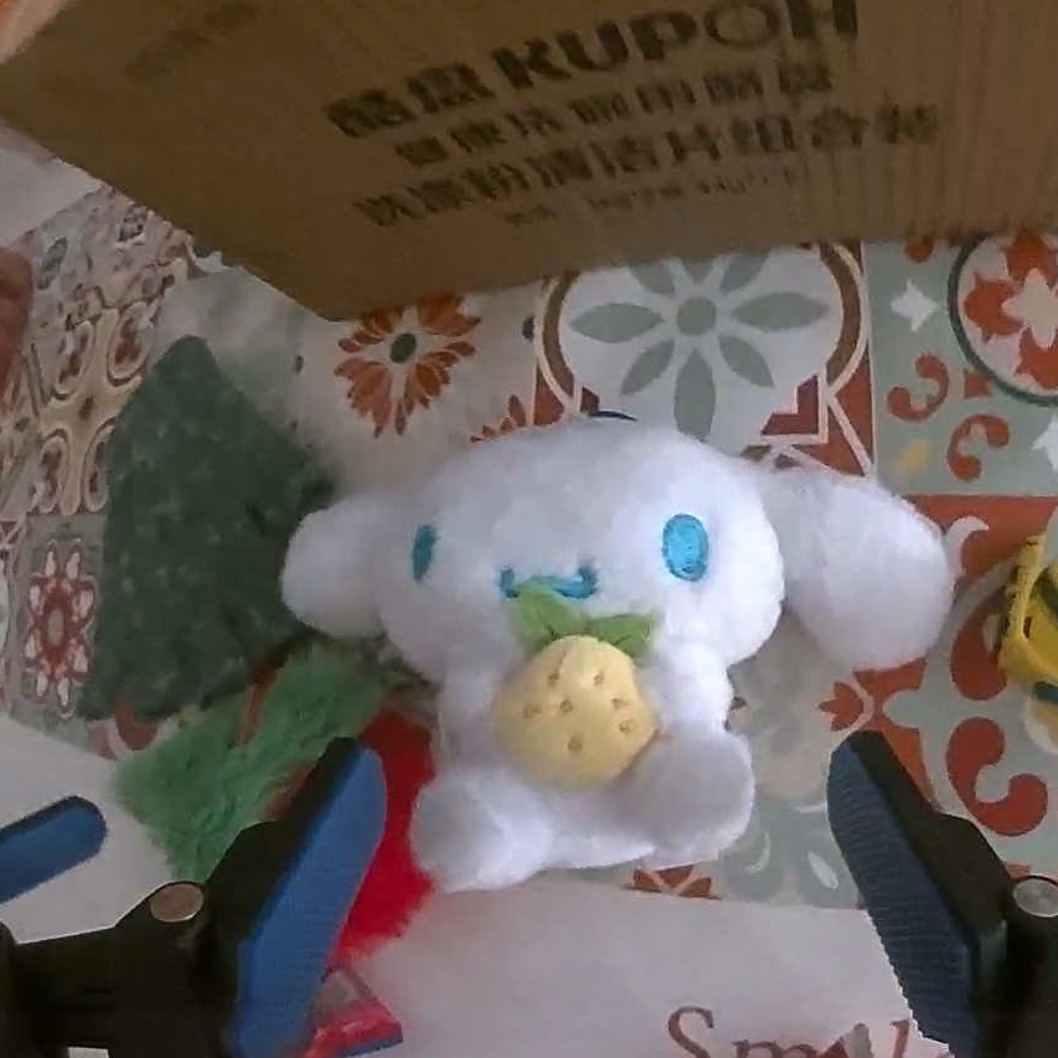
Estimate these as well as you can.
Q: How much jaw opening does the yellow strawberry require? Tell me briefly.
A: About 1.0 in across.
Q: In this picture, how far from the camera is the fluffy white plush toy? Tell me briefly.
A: Depth: 5.2 in.
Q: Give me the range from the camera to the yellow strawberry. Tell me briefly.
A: I'd estimate 5.0 in.
